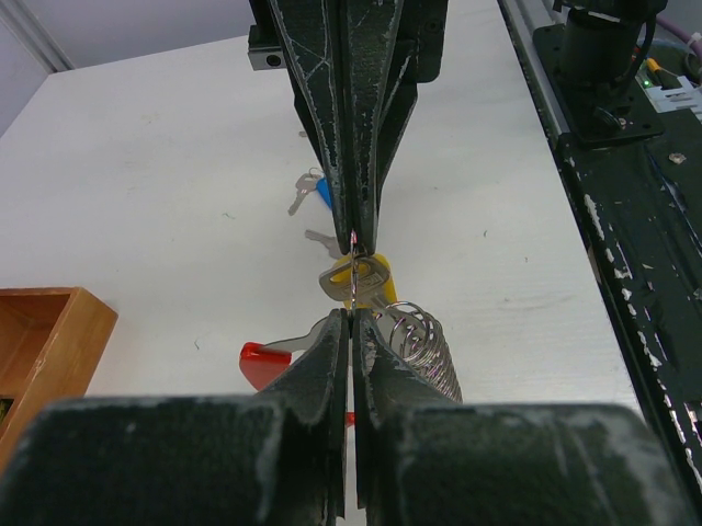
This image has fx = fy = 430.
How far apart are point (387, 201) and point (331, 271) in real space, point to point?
247 millimetres
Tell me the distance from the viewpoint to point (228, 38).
638 millimetres
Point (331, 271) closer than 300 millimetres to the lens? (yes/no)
yes
